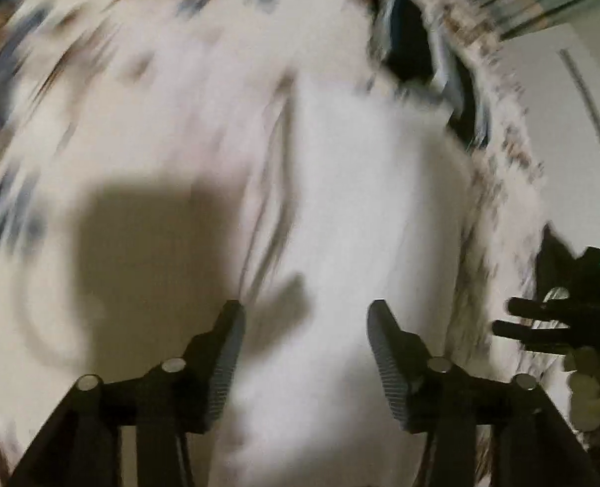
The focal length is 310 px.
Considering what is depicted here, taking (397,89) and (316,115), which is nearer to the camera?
(316,115)

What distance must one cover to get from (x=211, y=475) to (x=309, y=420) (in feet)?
0.292

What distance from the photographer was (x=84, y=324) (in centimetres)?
14.5

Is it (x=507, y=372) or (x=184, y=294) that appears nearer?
(x=184, y=294)

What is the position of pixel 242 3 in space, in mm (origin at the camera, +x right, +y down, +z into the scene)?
(-64, -261, 248)

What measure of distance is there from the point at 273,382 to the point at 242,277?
0.080 m

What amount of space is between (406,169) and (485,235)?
0.228m

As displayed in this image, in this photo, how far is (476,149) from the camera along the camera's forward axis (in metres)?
0.485

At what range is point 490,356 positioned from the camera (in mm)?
398

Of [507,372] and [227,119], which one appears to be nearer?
[227,119]

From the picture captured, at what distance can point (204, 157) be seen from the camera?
207 millimetres

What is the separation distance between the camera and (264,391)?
197 millimetres

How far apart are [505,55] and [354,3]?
3.237 feet

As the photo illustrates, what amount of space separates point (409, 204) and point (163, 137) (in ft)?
0.858

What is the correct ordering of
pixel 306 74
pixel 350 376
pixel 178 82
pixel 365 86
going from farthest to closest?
1. pixel 365 86
2. pixel 306 74
3. pixel 350 376
4. pixel 178 82

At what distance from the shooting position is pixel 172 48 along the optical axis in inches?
7.97

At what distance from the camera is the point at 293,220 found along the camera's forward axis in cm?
23.6

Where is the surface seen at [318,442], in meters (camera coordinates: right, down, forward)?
(0.014, 0.166, 0.211)

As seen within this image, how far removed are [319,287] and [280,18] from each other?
0.974 ft

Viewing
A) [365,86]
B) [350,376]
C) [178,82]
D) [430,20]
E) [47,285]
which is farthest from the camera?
[430,20]

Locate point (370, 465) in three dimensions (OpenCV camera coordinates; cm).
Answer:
(6.9, 22.3, 23.5)

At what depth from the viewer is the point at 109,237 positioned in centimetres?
16.4

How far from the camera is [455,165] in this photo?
0.418m
